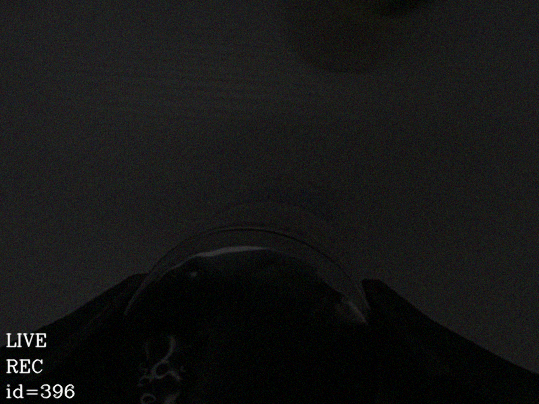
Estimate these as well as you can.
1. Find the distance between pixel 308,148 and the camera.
Approximately 261 mm.
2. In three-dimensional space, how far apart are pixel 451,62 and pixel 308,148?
Somewhere around 82 mm.
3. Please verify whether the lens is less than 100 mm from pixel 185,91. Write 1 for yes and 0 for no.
0
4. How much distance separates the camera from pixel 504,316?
277 mm, roughly.
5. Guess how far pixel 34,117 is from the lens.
It's roughly 253 mm from the lens.
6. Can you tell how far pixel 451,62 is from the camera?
Approximately 258 mm.
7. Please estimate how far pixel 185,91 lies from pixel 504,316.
They're about 206 mm apart.
